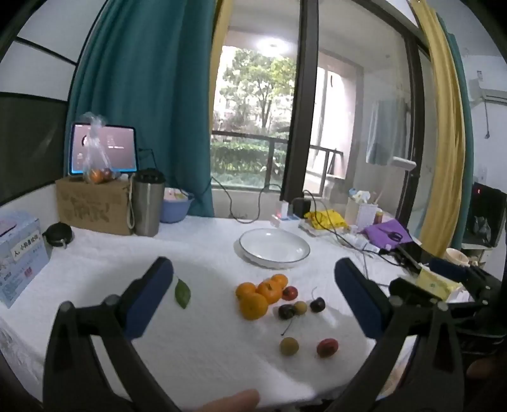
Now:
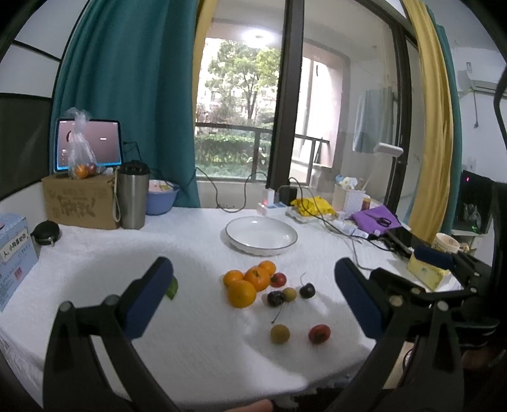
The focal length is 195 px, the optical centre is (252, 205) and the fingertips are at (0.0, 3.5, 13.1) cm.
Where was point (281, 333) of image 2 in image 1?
[291, 346]
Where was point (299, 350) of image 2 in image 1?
[307, 362]
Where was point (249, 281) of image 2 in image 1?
[261, 294]
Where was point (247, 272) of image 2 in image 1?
[260, 284]
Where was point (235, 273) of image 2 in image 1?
[248, 286]
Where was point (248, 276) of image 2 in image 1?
[261, 289]
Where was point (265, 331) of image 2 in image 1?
[274, 342]
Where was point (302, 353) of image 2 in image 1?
[310, 365]
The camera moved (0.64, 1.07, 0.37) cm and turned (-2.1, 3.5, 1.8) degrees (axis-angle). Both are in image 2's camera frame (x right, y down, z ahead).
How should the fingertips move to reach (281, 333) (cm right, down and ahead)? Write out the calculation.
In image 1: (291, 346)
Lens distortion: too large to triangulate
Estimated depth: about 20.7 cm
Right of the camera: about 3.8 cm
Down from the camera: about 16.5 cm
Offset = (right, down, depth) - fingertips = (3.8, 16.5, 20.7) - (0.0, 3.5, 13.1) = (3.8, 13.0, 7.6) cm
Would closing now pinch that exact spot? no
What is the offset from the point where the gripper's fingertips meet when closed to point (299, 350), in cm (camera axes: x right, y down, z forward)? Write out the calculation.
In image 1: (307, 362)
Lens distortion: too large to triangulate
Estimated depth: about 19.6 cm
Right of the camera: about 6.2 cm
Down from the camera: about 19.1 cm
Offset = (right, down, depth) - fingertips = (6.2, 19.1, 19.6) - (0.0, 3.5, 13.1) = (6.2, 15.6, 6.5) cm
Would closing now pinch that exact spot? no
